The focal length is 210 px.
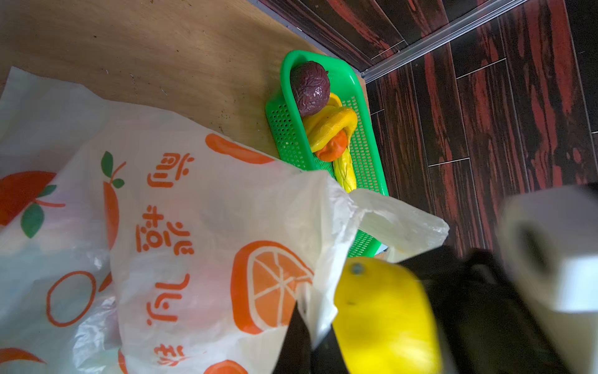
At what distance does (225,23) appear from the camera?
0.350 m

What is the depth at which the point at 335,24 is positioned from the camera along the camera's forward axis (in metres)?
0.526

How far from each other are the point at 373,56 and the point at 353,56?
0.076 meters

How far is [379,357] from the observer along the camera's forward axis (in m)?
0.094

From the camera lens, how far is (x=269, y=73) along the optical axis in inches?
16.16

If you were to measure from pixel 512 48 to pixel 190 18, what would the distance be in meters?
0.752

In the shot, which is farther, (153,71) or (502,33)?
(502,33)

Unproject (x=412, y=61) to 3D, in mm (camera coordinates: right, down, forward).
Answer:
(344, -402, 696)

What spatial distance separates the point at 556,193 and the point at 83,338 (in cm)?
30.0

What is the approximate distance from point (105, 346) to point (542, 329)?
0.292 m

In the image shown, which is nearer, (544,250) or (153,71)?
(544,250)

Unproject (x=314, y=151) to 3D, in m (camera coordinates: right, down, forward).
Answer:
(0.010, -0.062, 0.355)

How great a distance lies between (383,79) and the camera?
763mm

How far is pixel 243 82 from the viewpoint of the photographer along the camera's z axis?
0.362 metres

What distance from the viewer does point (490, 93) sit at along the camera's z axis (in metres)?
0.577

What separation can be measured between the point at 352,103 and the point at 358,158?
12.3 cm

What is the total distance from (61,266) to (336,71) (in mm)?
462

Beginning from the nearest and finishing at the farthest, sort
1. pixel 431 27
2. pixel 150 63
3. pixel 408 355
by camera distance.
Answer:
pixel 408 355
pixel 150 63
pixel 431 27

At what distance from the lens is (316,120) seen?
0.372 metres

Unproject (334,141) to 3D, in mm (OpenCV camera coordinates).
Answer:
(53, -93, 428)

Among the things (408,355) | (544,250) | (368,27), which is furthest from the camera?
(368,27)

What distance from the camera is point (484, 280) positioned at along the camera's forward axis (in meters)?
0.135

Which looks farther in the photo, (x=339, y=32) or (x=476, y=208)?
(x=476, y=208)
